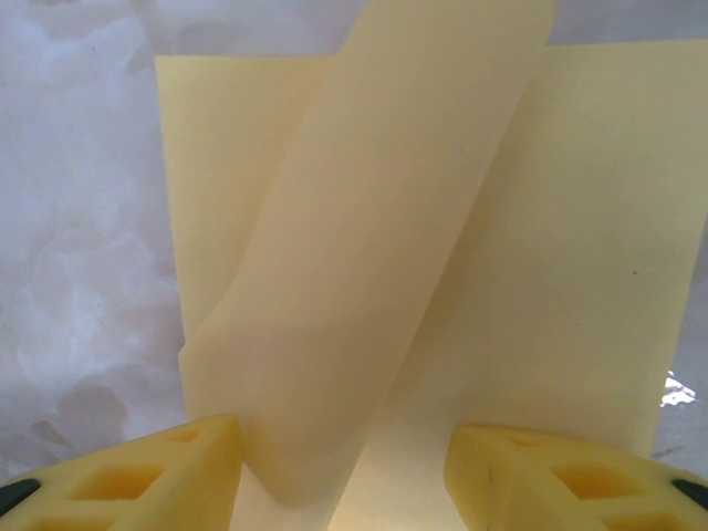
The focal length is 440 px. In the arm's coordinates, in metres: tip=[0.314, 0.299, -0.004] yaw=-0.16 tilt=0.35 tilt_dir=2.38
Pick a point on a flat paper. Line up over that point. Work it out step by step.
Flat paper: at (575, 220)
Where the gripper would land: (357, 434)
Gap right in the image ≈ 0.037 m
Gap up in the image ≈ 0.048 m
Image right, in the arm's axes = (cos(yaw), sin(yaw)) = (cos(-0.16), sin(-0.16)) = (0.987, -0.159)
Image up, in the arm's axes = (-sin(yaw), cos(yaw)) = (0.159, 0.987)
Move = gap right · image right + gap up · image up = 0.037 · (0.987, -0.159) + 0.048 · (0.159, 0.987) = (0.044, 0.041) m
Target = tip + move = (0.314, 0.299) + (0.044, 0.041) = (0.358, 0.340) m
Distance to move = √(0.044² + 0.041²) = 0.060 m
Lined up before moving (within 0.02 m)? 0.060 ≥ 0.02, so no
